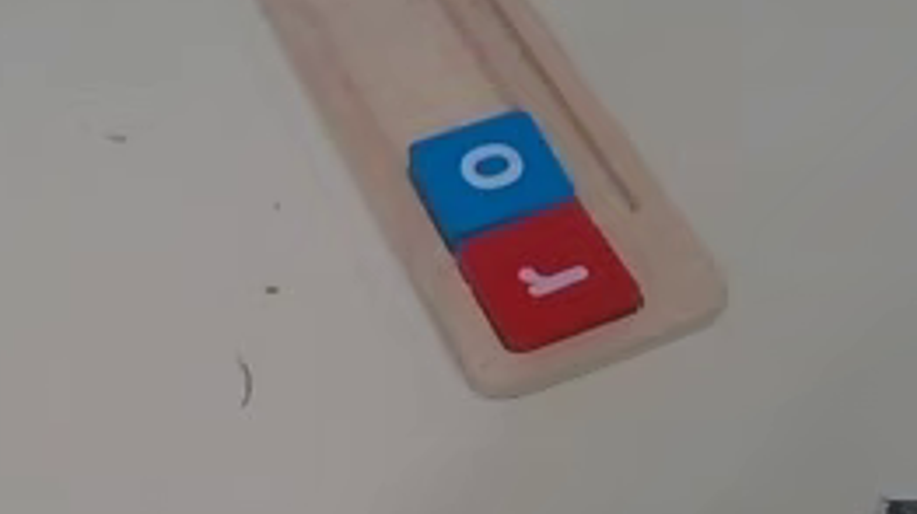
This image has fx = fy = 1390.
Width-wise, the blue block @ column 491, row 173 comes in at 32 mm.
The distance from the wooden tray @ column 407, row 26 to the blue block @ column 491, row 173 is 63 mm.
